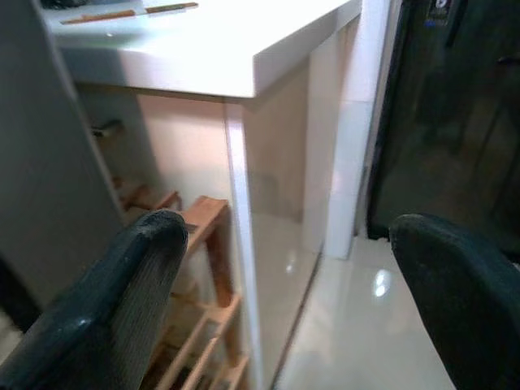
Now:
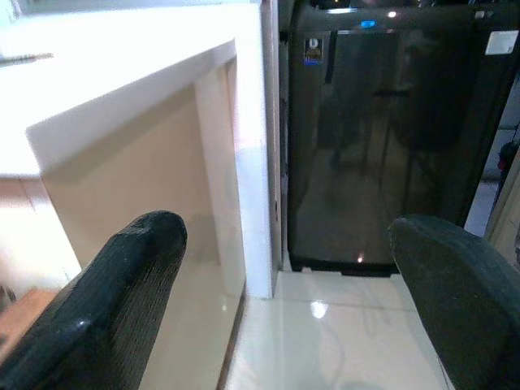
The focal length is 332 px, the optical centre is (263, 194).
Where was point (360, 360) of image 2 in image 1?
hidden
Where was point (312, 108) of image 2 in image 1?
[422, 76]
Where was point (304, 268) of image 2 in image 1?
[381, 237]
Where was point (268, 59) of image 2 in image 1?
[390, 21]
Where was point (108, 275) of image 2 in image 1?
on the gripper
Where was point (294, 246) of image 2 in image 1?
[374, 215]
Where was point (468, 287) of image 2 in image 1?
on the gripper
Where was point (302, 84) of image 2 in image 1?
[417, 51]
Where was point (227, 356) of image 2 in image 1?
[300, 303]
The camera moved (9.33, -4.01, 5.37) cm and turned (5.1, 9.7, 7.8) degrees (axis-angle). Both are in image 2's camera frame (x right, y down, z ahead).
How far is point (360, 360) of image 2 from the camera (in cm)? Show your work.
In image 1: hidden, so can't triangulate
Depth by eye ≈ 89.0 cm
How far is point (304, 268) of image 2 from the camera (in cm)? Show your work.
In image 1: (381, 237)
Lens distortion: small
Corrected for the turn = (381, 237) rotated by (-5.1, -9.7, -7.8) degrees = (328, 253)
Parallax in x = 328 − 304 = 24 px
Pixels from centre = 328 − 263 = 65 px
Depth = (focal length × move right − pixels from centre × move ahead) ÷ parallax = (332 × 9.33 − 65 × 5.37) ÷ 24 = (3097.56 − 349.05) ÷ 24 = 2748.51 ÷ 24 = 114.5 cm
